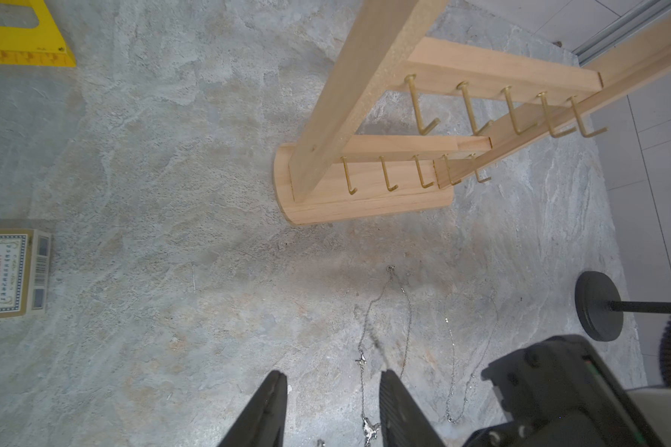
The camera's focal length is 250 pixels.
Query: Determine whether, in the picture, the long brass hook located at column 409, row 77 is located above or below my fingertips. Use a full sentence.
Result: In the picture, the long brass hook located at column 409, row 77 is above the fingertips.
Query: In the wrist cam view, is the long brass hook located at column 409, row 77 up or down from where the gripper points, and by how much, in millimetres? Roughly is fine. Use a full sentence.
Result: To bring the jaws onto the long brass hook located at column 409, row 77 vertically in the wrist view, the gripper should travel 98 millimeters up.
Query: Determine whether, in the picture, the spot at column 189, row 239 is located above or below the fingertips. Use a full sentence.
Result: The spot at column 189, row 239 appears above the fingertips in the picture.
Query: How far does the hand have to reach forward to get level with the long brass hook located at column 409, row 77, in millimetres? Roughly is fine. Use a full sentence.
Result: Along the tool axis, the long brass hook located at column 409, row 77 sits beyond the tool tip by 92 millimeters.
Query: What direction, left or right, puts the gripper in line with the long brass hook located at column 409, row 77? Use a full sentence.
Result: To center on the long brass hook located at column 409, row 77, the arm must translate right.
